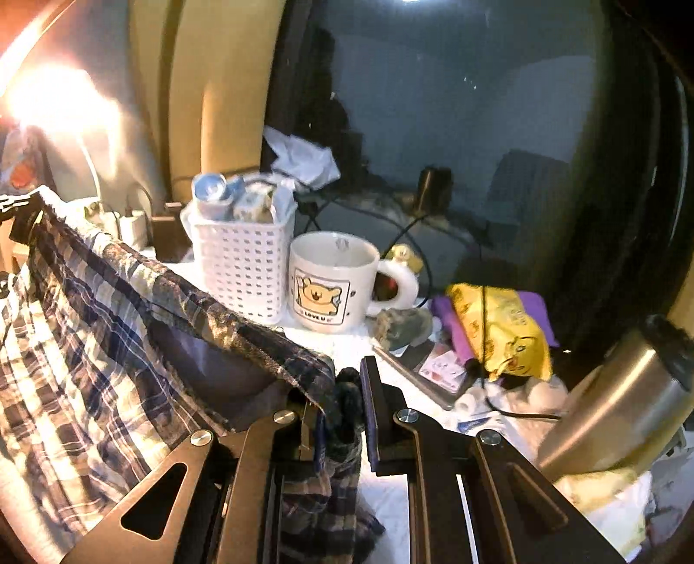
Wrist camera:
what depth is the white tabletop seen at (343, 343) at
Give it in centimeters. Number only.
27.5
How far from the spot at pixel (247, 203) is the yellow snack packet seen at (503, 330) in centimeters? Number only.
26.8
